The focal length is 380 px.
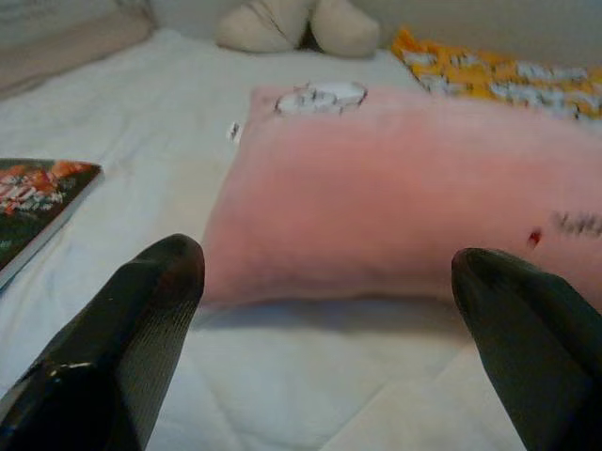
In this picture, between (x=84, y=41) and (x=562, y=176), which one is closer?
(x=562, y=176)

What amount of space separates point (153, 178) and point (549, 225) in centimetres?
41.9

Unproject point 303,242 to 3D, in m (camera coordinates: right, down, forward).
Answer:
(0.003, 0.013, 0.267)

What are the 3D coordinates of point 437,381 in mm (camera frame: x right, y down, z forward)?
(103, 117, 286)

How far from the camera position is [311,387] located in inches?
10.95

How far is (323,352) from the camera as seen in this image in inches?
11.55

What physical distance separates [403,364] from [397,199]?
0.412 feet

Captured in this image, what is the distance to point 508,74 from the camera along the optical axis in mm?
1095

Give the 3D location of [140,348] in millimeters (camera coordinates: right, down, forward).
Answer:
(-26, 21, 64)

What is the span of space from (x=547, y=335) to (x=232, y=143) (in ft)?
1.86

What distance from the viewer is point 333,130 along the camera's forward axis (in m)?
0.32

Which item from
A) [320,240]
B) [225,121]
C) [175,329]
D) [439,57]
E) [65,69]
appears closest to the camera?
[175,329]

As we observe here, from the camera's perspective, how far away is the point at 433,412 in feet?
0.90

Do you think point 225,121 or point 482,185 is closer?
point 482,185

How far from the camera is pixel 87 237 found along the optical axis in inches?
14.71

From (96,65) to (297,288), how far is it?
0.91 meters

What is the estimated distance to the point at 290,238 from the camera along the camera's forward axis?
26.9cm

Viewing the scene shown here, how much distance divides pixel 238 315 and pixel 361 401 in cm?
11.2

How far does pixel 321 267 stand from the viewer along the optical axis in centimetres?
26.7

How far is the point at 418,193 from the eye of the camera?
0.898 feet

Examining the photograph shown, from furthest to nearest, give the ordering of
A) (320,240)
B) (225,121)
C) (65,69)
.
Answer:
(65,69) > (225,121) > (320,240)

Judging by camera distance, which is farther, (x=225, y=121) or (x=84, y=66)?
(x=84, y=66)

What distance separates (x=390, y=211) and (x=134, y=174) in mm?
352
